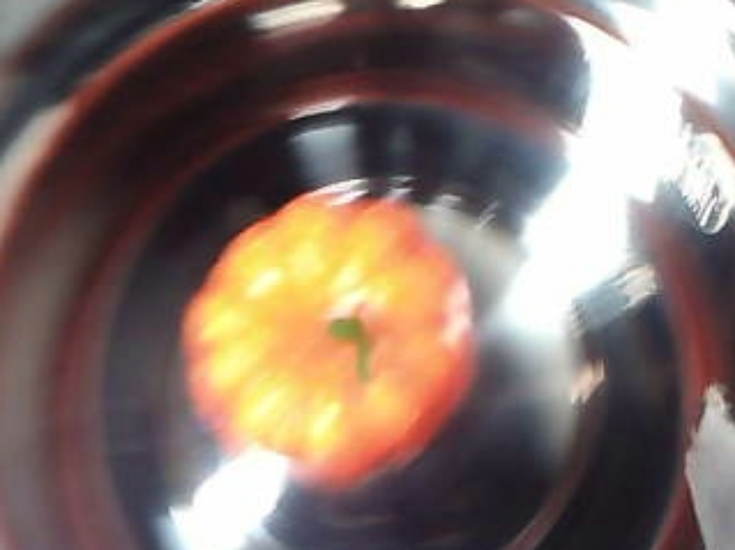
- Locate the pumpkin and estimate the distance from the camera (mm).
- (330, 334), 267 millimeters
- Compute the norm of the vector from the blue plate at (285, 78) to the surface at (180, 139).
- Not in the image
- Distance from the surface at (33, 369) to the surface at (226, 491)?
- About 75 millimeters
